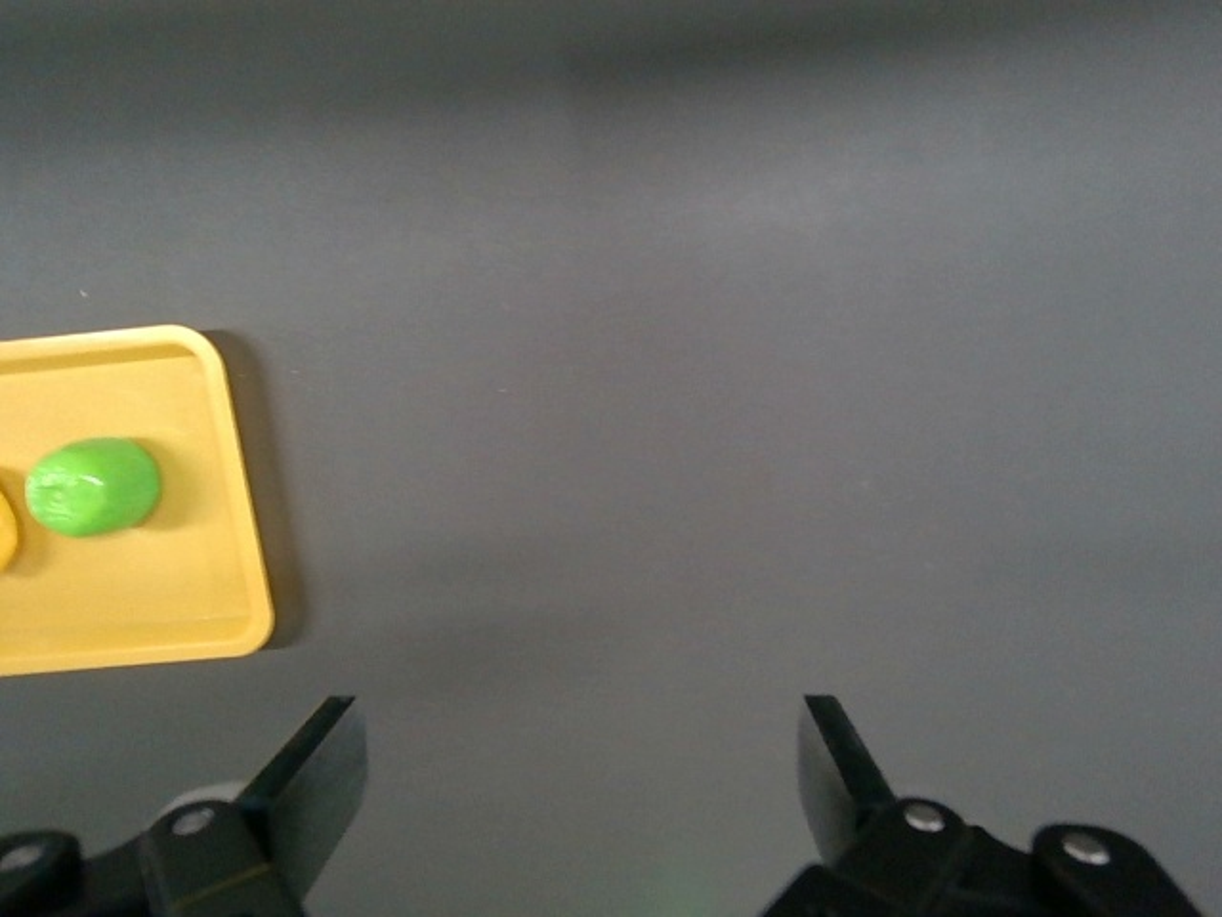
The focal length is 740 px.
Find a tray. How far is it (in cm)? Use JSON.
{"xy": [167, 591], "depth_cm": 61.0}
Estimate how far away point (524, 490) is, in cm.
58.9
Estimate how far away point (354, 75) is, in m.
0.532
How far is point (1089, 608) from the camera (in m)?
0.599
